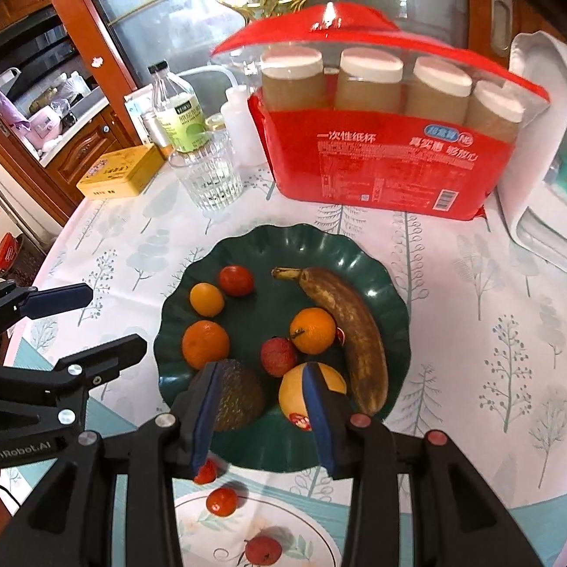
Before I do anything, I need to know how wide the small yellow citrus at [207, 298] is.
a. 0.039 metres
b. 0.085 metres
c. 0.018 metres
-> a.
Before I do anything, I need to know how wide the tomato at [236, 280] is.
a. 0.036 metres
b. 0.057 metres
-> a.
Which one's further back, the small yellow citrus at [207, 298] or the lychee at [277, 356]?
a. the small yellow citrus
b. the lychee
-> a.
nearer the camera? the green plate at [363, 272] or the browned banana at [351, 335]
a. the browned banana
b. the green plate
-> a.
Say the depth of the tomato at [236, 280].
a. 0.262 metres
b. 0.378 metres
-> a.
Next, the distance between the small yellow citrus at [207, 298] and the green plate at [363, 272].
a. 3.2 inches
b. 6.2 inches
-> b.
